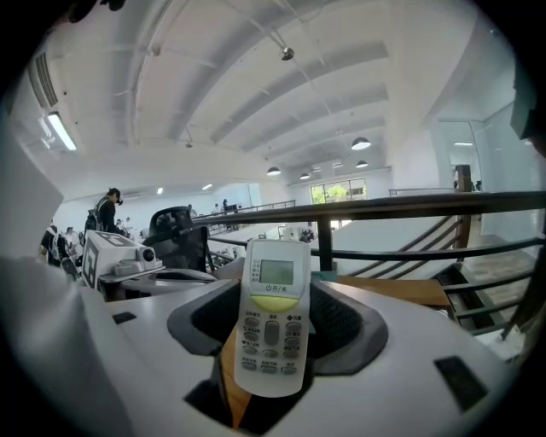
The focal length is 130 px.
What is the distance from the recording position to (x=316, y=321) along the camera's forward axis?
0.086 meters

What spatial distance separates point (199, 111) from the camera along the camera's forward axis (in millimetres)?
2382

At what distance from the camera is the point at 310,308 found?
9.4 centimetres

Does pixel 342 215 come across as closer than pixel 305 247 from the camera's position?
No

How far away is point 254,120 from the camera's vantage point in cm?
327.3

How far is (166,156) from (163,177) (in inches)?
25.42

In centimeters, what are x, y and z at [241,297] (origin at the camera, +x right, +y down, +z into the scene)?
(-2.7, 6.6, 9.7)

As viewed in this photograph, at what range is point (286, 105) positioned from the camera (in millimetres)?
2756

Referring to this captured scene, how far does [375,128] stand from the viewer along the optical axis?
3.120 m

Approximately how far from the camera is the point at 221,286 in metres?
0.087

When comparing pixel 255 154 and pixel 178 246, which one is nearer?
pixel 178 246

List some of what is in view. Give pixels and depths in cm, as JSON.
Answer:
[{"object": "remote", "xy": [273, 317], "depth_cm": 8.9}]

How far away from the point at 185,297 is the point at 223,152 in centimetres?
534.5

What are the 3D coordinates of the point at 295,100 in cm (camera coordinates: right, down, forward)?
(56.2, -298.4, 258.1)

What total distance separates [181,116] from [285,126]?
117.54 inches

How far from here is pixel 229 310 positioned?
0.277ft

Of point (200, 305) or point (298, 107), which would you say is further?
point (298, 107)

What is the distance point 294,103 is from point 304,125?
2.998 ft
